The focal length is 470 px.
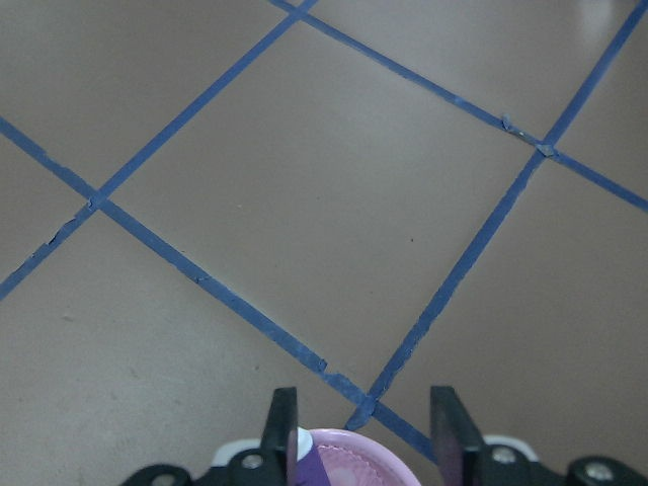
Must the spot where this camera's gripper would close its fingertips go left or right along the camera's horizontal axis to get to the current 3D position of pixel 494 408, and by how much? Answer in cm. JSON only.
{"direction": "right", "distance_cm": 9.2}

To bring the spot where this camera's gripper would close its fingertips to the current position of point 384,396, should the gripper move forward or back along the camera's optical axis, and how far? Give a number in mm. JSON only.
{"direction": "forward", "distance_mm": 133}

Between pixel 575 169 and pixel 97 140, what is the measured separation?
0.37 meters

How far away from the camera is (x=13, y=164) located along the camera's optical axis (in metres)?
0.36

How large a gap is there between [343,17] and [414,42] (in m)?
0.07

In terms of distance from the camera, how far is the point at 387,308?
0.32m

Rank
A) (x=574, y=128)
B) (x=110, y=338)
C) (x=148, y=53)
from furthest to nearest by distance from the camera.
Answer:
(x=148, y=53) > (x=574, y=128) > (x=110, y=338)

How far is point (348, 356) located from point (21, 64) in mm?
367

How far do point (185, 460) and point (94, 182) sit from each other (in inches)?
8.27

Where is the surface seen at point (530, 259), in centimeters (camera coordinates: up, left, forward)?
(-1.0, -14.3, 33.1)

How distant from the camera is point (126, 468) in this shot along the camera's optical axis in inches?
10.88

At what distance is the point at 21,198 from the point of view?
0.35 metres

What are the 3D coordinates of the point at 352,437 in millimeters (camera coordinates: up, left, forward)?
(-80, -11, 194)

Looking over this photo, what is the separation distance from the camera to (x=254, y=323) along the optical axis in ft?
1.02

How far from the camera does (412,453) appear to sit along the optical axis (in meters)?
0.28

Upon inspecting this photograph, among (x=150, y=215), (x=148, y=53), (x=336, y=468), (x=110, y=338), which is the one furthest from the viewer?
(x=148, y=53)

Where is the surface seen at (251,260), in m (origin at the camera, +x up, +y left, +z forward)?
(-0.011, 0.053, 0.329)

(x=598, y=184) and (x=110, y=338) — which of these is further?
(x=598, y=184)

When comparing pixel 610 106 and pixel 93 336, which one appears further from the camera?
pixel 610 106

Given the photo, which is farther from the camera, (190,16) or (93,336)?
(190,16)

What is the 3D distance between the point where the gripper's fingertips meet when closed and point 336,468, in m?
0.07

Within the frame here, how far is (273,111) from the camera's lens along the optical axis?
380 mm

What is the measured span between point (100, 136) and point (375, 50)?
0.24 metres

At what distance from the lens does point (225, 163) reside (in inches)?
14.18

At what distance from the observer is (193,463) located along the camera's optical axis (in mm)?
278

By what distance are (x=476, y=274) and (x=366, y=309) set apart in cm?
8.1

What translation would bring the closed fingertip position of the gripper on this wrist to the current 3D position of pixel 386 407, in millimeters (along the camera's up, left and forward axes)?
(-43, -24, 130)
